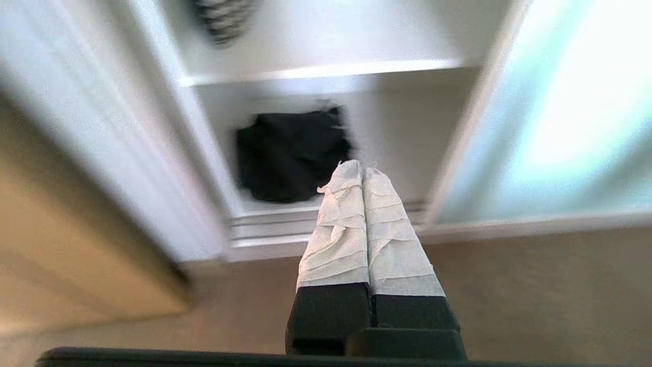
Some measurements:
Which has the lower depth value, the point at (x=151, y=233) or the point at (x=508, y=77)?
point at (x=508, y=77)
